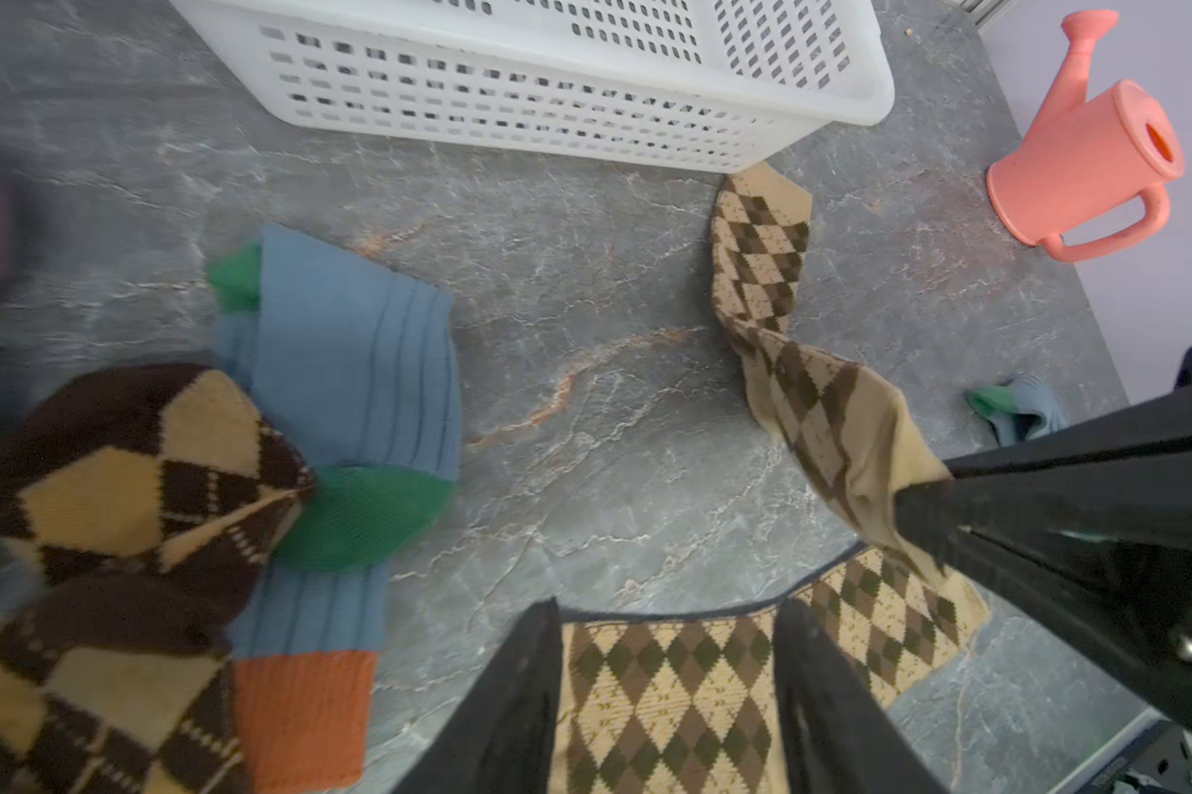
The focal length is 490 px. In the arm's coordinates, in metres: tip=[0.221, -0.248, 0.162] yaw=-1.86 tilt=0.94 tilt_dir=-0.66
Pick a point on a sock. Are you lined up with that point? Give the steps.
Sock: pixel (139, 490)
Spot straight below the gripper: (509, 594)
Error right in the image ≈ -0.132 m
Error up in the image ≈ 0.034 m
Image right, in the arm's axes = (cos(yaw), sin(yaw)) = (cos(-1.86), sin(-1.86)) = (-0.285, -0.958)
Image up, in the arm's axes = (-sin(yaw), cos(yaw)) = (0.958, -0.285)
Move = error right * image right + error up * image up = -0.132 * (-0.285, -0.958) + 0.034 * (0.958, -0.285) = (0.070, 0.117) m
Goal = tip + move = (0.221, -0.248) + (0.070, 0.117) = (0.291, -0.131) m
Length of the move = sqrt(0.070^2 + 0.117^2) = 0.136 m
Lined up (within 0.02 m)? 0.136 >= 0.02, so no
